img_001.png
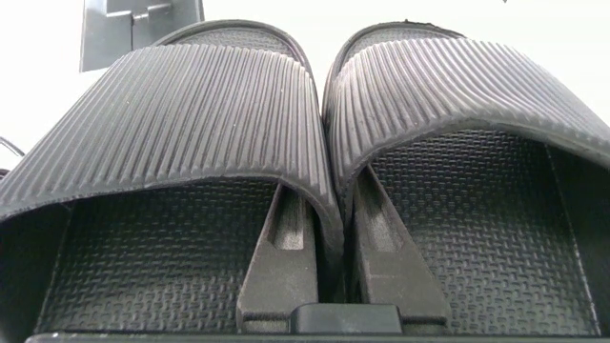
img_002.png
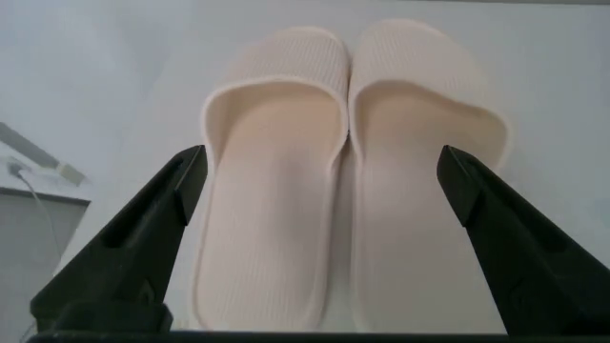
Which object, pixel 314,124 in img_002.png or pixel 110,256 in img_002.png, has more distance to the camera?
pixel 314,124 in img_002.png
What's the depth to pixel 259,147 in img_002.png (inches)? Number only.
9.4
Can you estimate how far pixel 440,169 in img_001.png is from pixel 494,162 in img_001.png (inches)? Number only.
0.9
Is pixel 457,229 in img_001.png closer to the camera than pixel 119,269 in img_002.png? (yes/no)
No
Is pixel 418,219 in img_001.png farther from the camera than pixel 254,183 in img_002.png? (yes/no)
No
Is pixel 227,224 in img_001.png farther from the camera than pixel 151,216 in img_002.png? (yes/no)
Yes
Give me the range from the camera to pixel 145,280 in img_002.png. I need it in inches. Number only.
3.0
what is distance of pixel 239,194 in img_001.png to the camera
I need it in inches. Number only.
4.8
